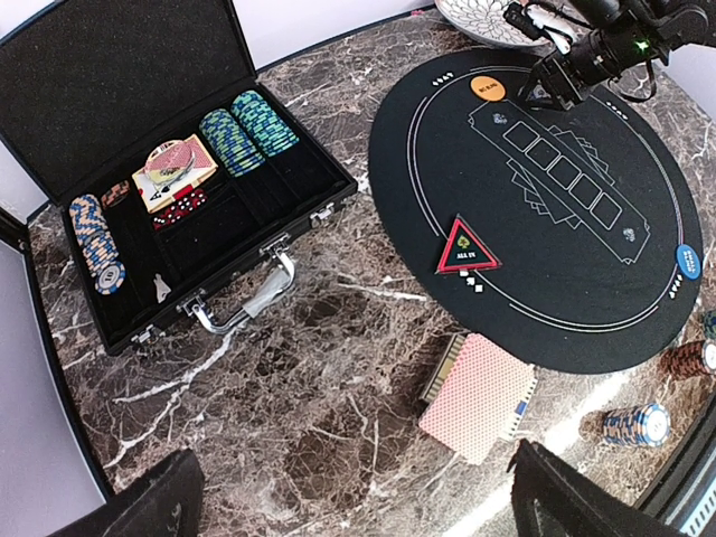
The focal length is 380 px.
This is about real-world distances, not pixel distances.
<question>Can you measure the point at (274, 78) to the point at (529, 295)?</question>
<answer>42.2 cm</answer>
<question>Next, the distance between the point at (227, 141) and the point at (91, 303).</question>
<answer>22.3 cm</answer>
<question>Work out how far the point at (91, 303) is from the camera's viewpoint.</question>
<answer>32.7 cm</answer>
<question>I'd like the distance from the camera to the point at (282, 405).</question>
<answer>32.4 cm</answer>
